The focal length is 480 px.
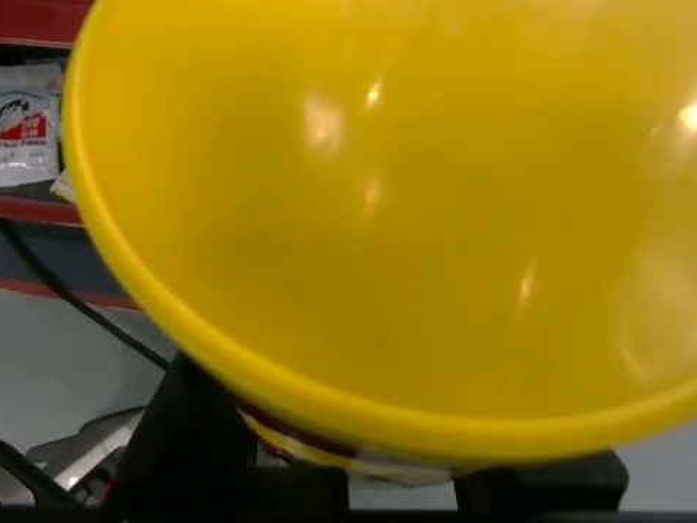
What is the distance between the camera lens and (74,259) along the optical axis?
114.2 cm

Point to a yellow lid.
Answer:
(423, 218)

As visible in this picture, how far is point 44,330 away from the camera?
1144 millimetres

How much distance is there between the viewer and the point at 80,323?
1146 millimetres

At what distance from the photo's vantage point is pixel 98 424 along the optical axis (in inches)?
36.49

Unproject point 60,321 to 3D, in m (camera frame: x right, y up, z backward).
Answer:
(-0.738, -0.155, -1.148)

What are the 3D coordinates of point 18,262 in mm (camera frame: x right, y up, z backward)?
(-850, -2, -1142)

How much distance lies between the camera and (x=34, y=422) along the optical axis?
1081mm

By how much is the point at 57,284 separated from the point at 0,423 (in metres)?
0.365

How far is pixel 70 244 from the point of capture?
45.44 inches

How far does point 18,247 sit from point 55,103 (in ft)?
1.883

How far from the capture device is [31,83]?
0.773 metres

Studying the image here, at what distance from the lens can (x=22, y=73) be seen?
0.777 meters

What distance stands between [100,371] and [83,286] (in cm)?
21.3
